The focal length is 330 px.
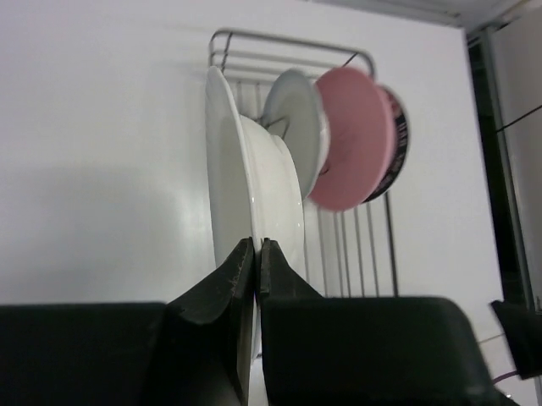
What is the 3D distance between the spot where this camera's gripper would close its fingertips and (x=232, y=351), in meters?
0.080

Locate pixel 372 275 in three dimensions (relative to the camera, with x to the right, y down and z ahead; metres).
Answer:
(0.177, 0.130, 0.600)

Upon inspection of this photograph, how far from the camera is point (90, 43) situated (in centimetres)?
45.7

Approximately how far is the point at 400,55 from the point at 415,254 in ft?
1.351

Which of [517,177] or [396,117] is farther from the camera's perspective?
[517,177]

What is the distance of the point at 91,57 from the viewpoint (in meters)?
0.456

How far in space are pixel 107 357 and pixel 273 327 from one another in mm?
19

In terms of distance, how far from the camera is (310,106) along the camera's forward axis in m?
0.398

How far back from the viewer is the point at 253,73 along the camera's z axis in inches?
21.55

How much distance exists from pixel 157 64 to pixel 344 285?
1.524 feet

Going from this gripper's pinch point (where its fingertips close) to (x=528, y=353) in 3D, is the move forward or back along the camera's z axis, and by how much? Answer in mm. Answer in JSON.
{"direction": "forward", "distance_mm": 182}

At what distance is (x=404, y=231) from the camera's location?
64.2cm

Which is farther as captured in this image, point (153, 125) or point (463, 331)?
point (153, 125)

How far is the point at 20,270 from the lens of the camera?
15.75 inches

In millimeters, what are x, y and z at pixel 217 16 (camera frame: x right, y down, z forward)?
(-93, -304, 535)

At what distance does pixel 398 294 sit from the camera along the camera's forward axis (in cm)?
61.9

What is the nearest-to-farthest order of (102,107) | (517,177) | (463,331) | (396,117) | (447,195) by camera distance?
1. (463,331)
2. (396,117)
3. (102,107)
4. (447,195)
5. (517,177)

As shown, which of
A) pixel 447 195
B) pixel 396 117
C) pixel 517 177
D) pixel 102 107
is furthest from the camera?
pixel 517 177

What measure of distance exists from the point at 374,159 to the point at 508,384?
25.88 inches

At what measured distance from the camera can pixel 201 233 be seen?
0.490 m

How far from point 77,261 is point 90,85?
9.43 inches

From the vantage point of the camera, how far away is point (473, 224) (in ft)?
2.373

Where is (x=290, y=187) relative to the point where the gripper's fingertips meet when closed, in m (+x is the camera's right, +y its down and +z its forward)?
(0.015, -0.027, 0.017)

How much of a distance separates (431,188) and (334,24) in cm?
37.8

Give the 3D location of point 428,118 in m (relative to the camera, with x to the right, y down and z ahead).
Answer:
(0.327, -0.180, 0.701)

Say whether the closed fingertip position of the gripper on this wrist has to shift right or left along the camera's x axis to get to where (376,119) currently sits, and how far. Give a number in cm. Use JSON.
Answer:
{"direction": "right", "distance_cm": 12.9}
